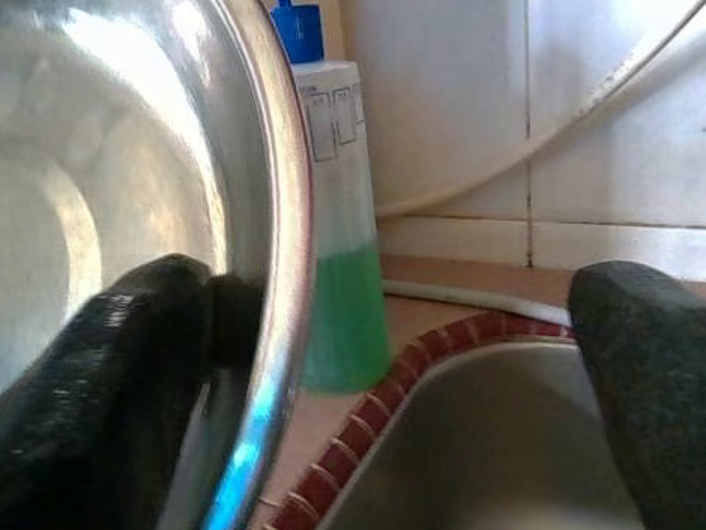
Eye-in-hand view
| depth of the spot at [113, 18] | 12.1cm |
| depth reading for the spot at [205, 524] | 7.2cm |
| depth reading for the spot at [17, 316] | 12.2cm |
